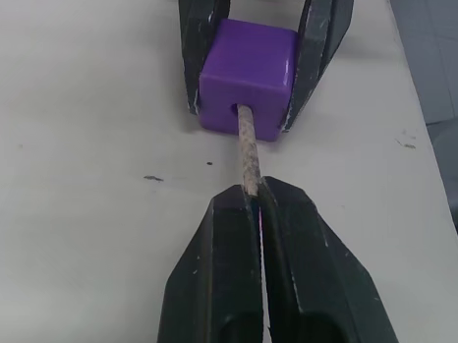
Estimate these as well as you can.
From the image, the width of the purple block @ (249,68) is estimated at 2.9 cm.
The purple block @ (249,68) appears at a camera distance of 12.5 cm.
